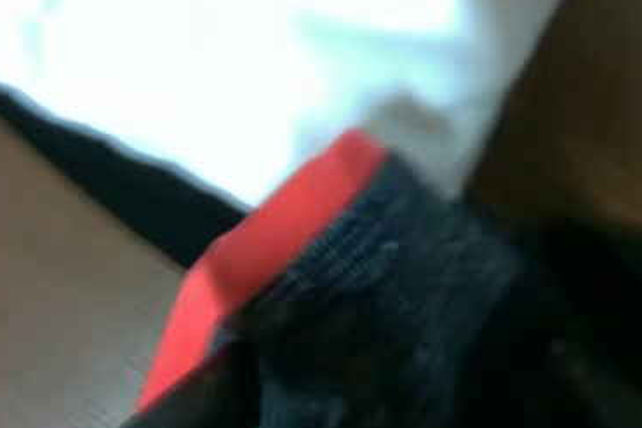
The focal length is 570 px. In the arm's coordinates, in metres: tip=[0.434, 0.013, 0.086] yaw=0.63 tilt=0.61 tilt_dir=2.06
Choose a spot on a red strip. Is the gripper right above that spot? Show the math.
Red strip: at (277, 239)
Where the gripper would land: (397, 369)
Error right in the picture ~ -0.020 m
Error up in the picture ~ 0.022 m
Picture right, in the arm's axes = (cos(yaw), sin(yaw)) = (cos(0.63), sin(0.63)) = (0.808, 0.589)
Picture up, in the arm's axes = (-sin(yaw), cos(yaw)) = (-0.589, 0.808)
Move = error right * picture right + error up * picture up = -0.020 * (0.808, 0.589) + 0.022 * (-0.589, 0.808) = (-0.029, 0.006) m
New position = tip + move = (0.434, 0.013) + (-0.029, 0.006) = (0.405, 0.019) m
Length of the move = sqrt((-0.029)**2 + 0.006**2) = 0.030 m
Lined up (within 0.02 m)? 0.030 >= 0.02, so no
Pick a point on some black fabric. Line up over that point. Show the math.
Black fabric: at (173, 213)
Where the gripper would land: (397, 369)
Error right in the picture ~ -0.066 m
Error up in the picture ~ 0.032 m
Picture right, in the arm's axes = (cos(yaw), sin(yaw)) = (cos(0.63), sin(0.63)) = (0.808, 0.589)
Picture up, in the arm's axes = (-sin(yaw), cos(yaw)) = (-0.589, 0.808)
Move = error right * picture right + error up * picture up = -0.066 * (0.808, 0.589) + 0.032 * (-0.589, 0.808) = (-0.072, -0.013) m
New position = tip + move = (0.434, 0.013) + (-0.072, -0.013) = (0.362, 0.000) m
Length of the move = sqrt((-0.072)**2 + (-0.013)**2) = 0.073 m
Lined up before moving (within 0.02 m)? 0.073 >= 0.02, so no
